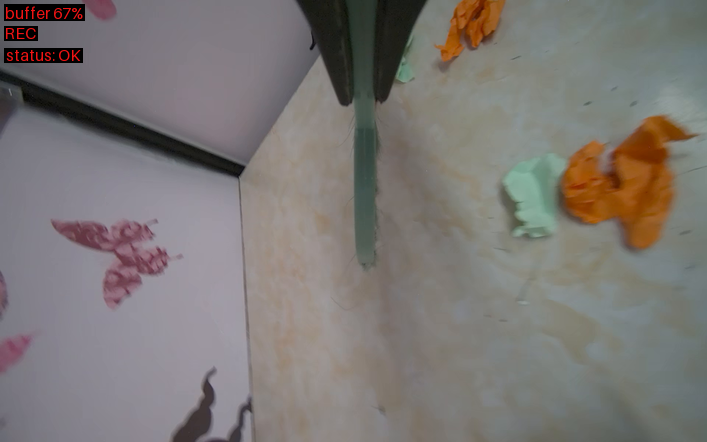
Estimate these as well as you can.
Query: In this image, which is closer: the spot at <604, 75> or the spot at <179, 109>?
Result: spot at <604, 75>
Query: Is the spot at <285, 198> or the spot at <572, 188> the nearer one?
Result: spot at <572, 188>
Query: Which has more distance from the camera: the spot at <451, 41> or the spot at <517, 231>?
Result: spot at <451, 41>
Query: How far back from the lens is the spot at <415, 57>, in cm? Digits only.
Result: 32.4
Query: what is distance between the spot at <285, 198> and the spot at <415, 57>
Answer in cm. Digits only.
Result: 31.4
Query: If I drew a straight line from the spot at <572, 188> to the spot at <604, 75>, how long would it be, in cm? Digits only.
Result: 9.1
